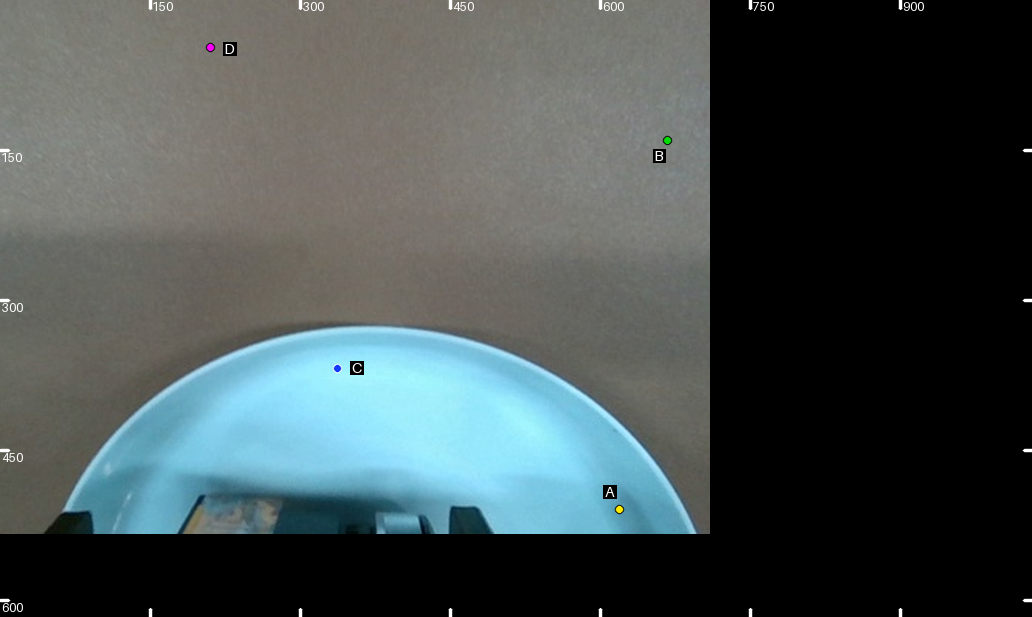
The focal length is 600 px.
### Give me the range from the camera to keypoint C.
It's roughly 17 centimeters from the lens.

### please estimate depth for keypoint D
Roughly 17 centimeters.

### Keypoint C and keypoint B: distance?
About 11 centimeters.

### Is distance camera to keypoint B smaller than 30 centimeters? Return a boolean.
True

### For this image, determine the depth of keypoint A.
It's about 17 centimeters away.

